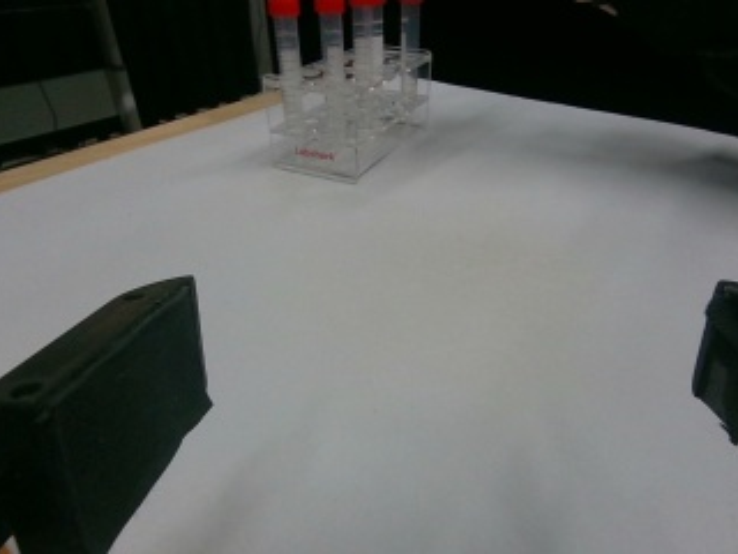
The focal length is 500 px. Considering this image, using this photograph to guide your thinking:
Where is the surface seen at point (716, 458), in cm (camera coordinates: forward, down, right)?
(18.4, 7.0, 13.4)

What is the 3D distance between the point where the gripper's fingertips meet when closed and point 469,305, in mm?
163

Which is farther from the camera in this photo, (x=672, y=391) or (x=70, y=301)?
(x=70, y=301)

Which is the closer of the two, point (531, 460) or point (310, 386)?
point (531, 460)

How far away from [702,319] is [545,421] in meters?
0.120

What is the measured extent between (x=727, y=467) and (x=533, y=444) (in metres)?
0.072

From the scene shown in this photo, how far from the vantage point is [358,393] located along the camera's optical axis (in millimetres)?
222

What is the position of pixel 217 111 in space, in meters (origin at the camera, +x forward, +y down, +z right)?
(0.620, -0.200, -0.182)

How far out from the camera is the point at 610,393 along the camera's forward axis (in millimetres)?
215

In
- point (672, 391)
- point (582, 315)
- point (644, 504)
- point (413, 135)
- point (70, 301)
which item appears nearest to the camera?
point (644, 504)

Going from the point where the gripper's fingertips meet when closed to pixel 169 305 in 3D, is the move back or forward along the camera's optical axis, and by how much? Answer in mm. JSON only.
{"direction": "back", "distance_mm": 31}

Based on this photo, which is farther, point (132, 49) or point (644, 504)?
point (132, 49)

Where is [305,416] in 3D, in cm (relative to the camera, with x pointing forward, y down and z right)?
(21.3, 5.9, -2.6)

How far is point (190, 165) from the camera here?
437 millimetres

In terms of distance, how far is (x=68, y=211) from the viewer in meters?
0.370

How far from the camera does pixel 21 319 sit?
0.270 meters

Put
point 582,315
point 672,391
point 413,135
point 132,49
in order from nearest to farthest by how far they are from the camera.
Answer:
1. point 672,391
2. point 582,315
3. point 413,135
4. point 132,49

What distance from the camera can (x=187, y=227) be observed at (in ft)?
1.141

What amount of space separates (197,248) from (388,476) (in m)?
0.205

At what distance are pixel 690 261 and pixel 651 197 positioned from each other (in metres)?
0.095

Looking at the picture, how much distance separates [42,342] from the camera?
0.254 m

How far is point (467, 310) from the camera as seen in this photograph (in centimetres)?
26.8

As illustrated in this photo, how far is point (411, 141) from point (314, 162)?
11.8cm

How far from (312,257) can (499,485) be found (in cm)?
18.1

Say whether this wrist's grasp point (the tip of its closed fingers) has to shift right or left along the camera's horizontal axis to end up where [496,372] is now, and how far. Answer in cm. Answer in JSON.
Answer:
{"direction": "right", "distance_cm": 4.2}

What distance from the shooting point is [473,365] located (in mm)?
233

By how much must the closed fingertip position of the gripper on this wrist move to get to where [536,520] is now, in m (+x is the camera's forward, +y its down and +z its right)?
(0.057, 0.077, 0.041)
